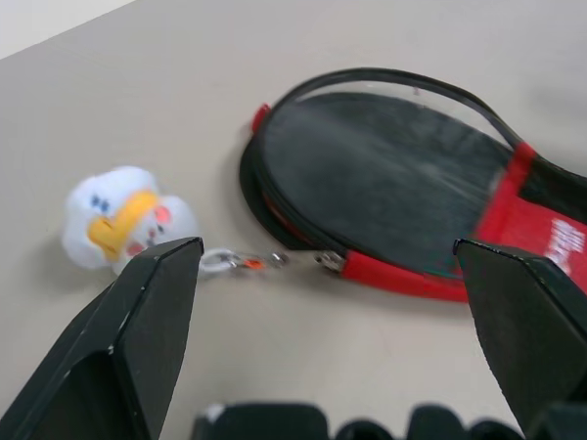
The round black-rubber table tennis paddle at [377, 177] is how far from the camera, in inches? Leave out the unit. 9
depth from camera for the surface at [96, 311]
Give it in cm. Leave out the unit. 7
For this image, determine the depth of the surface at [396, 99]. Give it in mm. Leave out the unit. 276
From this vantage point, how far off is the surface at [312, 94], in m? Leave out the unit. 0.27
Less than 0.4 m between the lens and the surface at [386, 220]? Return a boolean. True
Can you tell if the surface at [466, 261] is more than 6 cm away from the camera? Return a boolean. True
